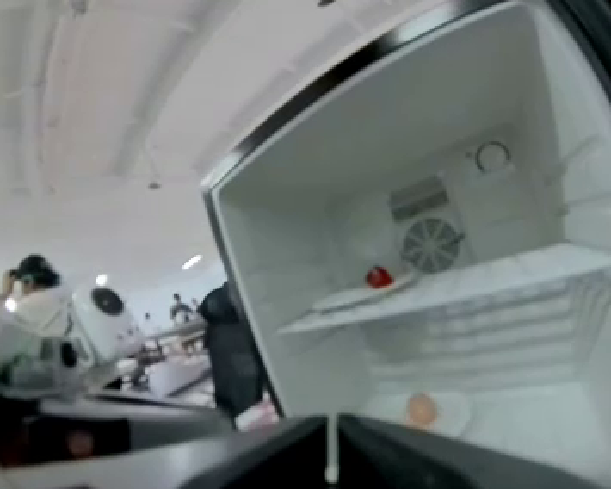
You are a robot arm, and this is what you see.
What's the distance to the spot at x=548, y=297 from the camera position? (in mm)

Roughly 260 mm.

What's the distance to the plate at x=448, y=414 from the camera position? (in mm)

Roughly 295 mm.

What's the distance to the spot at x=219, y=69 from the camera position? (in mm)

Roughly 2602 mm.

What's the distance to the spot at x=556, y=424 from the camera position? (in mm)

Roughly 177 mm.

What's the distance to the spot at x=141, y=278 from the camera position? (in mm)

Roughly 3606 mm.

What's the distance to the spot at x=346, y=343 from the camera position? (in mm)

Roughly 414 mm.

